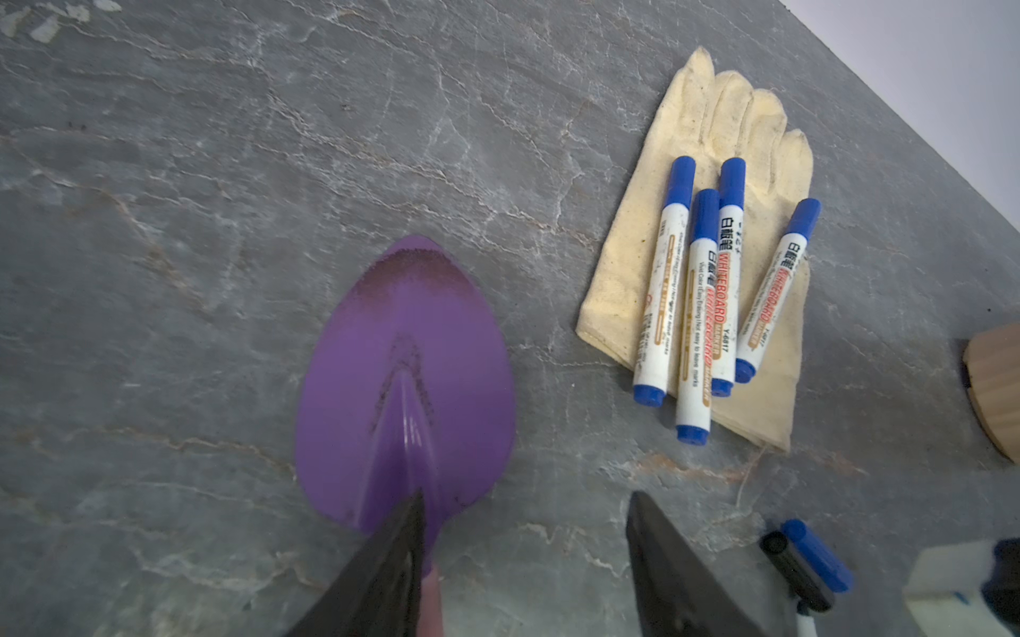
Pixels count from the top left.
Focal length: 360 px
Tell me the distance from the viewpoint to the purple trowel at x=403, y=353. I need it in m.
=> About 0.12 metres
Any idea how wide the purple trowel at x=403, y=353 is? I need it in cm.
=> About 8 centimetres
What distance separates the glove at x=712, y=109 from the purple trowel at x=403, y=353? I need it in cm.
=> About 25 centimetres
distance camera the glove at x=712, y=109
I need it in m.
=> About 0.24 metres
